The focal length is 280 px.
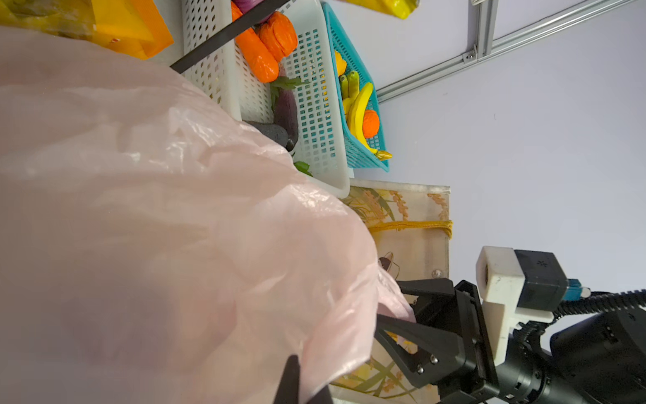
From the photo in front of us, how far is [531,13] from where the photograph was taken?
69.3 centimetres

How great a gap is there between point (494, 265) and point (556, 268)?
3.9 centimetres

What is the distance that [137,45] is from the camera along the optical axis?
8.10 inches

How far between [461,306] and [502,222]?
588mm

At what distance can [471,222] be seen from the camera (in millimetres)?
773

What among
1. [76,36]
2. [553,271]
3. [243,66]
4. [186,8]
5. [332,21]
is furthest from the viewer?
[332,21]

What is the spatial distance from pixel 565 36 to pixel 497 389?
2.737 ft

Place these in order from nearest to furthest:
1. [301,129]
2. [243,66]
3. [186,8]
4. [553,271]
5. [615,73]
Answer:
[553,271] < [186,8] < [243,66] < [301,129] < [615,73]

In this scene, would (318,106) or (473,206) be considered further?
(473,206)

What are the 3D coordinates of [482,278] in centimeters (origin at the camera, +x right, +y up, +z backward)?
(12.2, -5.6, -22.3)

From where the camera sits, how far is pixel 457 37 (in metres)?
0.724

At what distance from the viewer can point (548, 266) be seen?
20.3cm

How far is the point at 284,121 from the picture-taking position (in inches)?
17.62

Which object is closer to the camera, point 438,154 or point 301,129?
point 301,129

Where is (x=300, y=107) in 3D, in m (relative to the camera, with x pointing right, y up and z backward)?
(-0.041, 0.152, -0.491)

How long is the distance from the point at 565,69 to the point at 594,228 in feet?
1.159

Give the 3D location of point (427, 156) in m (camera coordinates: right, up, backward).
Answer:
(0.298, 0.121, -0.836)

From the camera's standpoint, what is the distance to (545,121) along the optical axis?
0.724 metres

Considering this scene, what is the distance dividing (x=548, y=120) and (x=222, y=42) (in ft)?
2.638

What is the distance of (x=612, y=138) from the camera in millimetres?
669

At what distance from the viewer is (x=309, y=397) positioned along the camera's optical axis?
0.071 meters

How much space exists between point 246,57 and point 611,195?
0.809 meters

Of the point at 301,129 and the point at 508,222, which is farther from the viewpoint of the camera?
the point at 508,222
